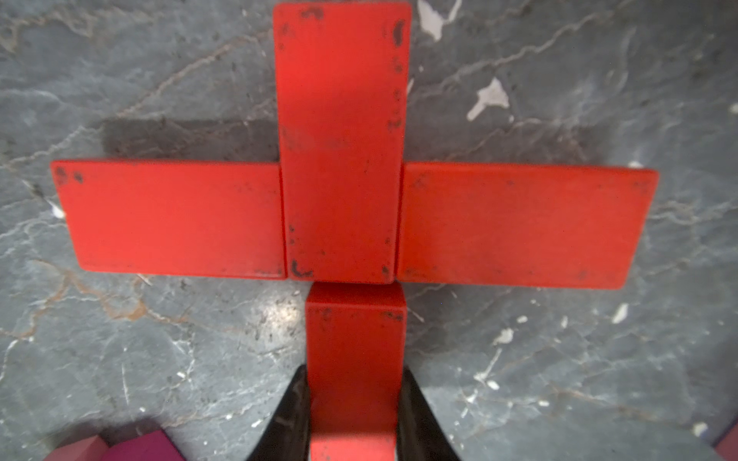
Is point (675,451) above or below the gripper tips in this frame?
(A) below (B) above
(A) below
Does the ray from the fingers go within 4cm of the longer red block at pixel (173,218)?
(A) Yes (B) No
(B) No
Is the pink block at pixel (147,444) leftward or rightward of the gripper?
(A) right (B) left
(B) left
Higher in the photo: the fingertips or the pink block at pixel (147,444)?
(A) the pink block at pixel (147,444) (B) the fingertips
(B) the fingertips
